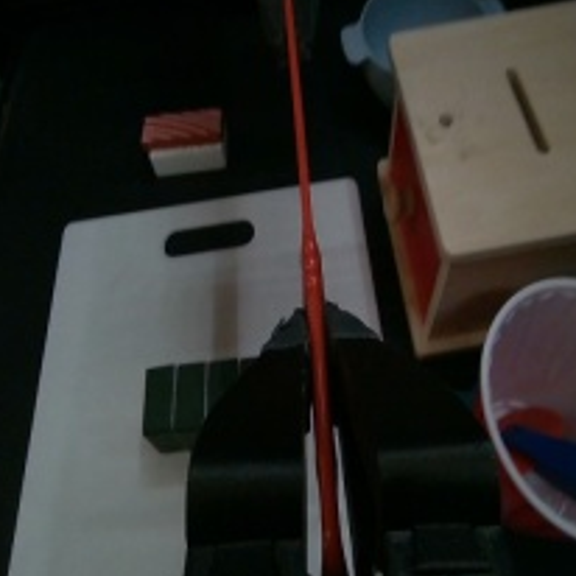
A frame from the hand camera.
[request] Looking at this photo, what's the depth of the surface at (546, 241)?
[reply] Around 222 mm.
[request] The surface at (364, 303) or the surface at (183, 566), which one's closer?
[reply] The surface at (183, 566) is closer.
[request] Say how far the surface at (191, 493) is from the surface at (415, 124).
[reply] approx 230 mm
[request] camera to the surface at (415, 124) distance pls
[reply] Roughly 258 mm from the viewpoint.
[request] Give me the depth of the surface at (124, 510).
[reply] It's 280 mm away.
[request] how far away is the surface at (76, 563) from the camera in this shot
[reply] About 270 mm.
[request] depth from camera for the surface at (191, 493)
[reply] The camera is 71 mm from the surface at (191, 493).
